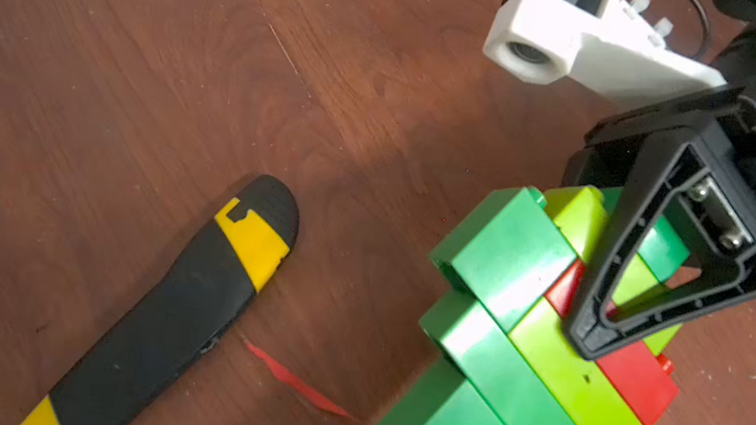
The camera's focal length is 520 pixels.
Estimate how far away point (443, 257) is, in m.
0.18
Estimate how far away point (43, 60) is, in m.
0.27
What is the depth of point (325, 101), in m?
0.30
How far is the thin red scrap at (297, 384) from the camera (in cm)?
23.5
